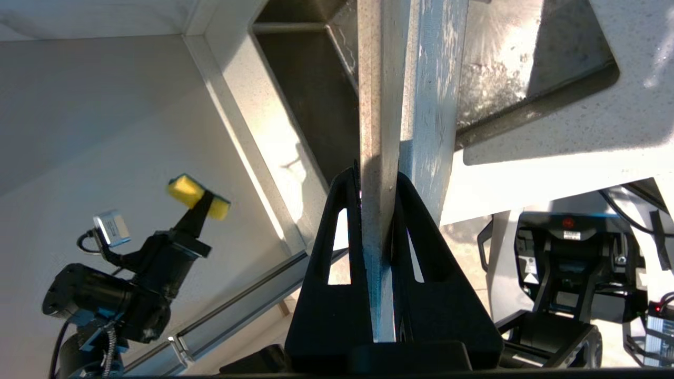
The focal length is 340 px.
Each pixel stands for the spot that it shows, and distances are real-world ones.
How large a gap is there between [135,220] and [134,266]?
22.9 cm

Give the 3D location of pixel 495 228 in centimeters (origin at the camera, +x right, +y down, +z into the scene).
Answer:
(53.8, 13.3, 116.2)

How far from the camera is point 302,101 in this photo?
28.68 inches

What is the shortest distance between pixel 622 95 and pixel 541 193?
133 mm

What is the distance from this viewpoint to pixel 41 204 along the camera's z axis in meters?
0.55

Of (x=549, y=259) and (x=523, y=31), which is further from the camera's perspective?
(x=549, y=259)

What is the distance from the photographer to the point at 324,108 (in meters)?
0.76

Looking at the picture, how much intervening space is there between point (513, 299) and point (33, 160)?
132.3 centimetres

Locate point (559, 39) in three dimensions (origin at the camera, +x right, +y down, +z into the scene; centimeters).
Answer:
(34.4, -23.4, 52.1)

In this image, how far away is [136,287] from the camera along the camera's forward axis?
424mm

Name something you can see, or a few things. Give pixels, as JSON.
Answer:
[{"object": "board", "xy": [378, 131]}]

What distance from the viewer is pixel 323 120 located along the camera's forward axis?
0.75m

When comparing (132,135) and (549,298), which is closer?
(132,135)

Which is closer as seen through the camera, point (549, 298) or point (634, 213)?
point (634, 213)

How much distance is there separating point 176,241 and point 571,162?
496 mm

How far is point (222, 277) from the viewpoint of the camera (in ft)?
2.35

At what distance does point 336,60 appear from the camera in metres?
0.82

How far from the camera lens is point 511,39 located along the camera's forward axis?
0.57 meters
